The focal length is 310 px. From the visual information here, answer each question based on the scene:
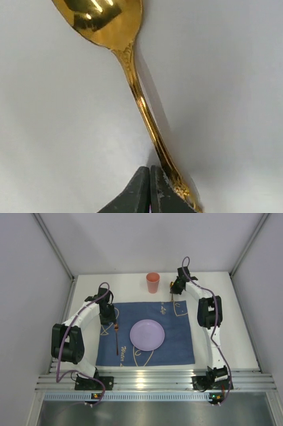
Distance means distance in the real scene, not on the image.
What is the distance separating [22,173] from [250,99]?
0.132m

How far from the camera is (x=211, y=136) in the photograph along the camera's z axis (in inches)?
5.31

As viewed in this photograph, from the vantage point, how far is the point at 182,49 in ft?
0.418

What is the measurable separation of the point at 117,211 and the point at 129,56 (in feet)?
0.212

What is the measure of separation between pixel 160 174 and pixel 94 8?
0.232 feet

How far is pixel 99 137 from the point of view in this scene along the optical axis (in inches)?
6.08

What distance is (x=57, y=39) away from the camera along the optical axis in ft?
0.475

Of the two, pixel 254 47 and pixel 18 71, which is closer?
pixel 254 47

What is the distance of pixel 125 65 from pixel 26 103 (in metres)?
0.063

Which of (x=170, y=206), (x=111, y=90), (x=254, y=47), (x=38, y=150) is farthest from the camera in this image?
(x=38, y=150)

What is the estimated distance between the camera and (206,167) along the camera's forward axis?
140 millimetres

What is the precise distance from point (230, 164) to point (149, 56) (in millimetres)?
59

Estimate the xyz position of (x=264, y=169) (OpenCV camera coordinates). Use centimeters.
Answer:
(5.4, 2.7, 13.2)

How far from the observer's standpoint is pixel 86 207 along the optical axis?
0.172 metres

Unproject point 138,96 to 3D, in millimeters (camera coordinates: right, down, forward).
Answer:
(-1, -4, 135)

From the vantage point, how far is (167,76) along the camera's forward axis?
13.3 centimetres

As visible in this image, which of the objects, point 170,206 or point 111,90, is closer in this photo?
point 170,206

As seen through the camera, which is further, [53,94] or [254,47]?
[53,94]

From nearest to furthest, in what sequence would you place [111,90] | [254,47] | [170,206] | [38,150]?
1. [170,206]
2. [254,47]
3. [111,90]
4. [38,150]

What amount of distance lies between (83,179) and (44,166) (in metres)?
0.024

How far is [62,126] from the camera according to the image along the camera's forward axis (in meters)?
0.160

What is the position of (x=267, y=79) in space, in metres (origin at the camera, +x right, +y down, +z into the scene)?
(0.049, -0.011, 0.120)

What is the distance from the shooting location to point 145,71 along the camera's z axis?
0.445 ft
